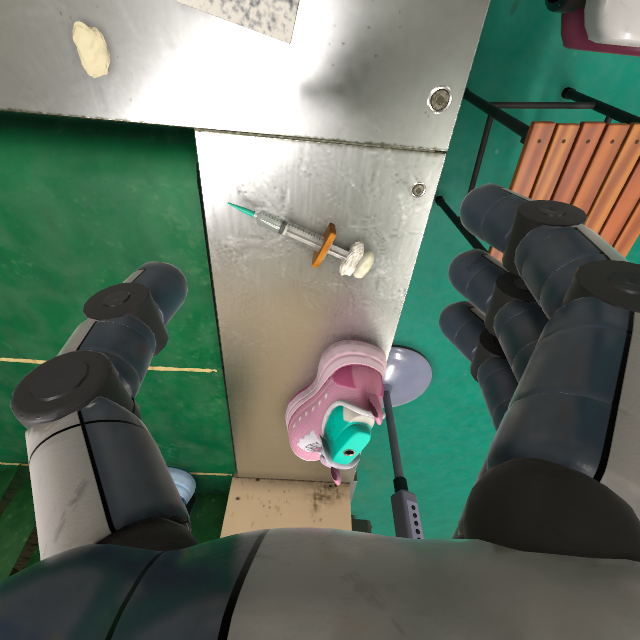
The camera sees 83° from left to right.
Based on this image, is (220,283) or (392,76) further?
(220,283)

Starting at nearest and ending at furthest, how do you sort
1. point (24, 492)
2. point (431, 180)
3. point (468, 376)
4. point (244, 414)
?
1. point (431, 180)
2. point (244, 414)
3. point (24, 492)
4. point (468, 376)

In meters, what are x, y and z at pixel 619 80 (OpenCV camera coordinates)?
(0.792, -0.634, 0.960)

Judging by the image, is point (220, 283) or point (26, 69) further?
point (220, 283)

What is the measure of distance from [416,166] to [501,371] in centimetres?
27.9

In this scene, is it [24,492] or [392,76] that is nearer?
[392,76]

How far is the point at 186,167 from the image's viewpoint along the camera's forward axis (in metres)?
0.355

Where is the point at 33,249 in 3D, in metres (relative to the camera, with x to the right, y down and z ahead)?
(-0.324, -0.080, 0.410)

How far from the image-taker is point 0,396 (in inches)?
22.84

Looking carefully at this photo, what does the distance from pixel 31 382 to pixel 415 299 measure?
1.413 metres

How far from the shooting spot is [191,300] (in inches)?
17.83

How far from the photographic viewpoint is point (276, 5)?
0.264m

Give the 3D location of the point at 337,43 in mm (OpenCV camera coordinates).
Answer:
(14, -215, 282)

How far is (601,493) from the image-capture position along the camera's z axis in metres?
0.039

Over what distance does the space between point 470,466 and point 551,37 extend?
6.891ft

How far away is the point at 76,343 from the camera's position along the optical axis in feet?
0.320

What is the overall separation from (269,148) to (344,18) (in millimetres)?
112

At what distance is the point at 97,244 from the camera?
40.5 centimetres

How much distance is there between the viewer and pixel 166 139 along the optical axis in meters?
0.356

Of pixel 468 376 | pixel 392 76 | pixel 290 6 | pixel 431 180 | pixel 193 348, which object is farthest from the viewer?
pixel 468 376

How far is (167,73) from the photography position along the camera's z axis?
296 mm

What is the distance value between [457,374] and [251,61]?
64.39 inches

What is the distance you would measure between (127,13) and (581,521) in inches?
15.13
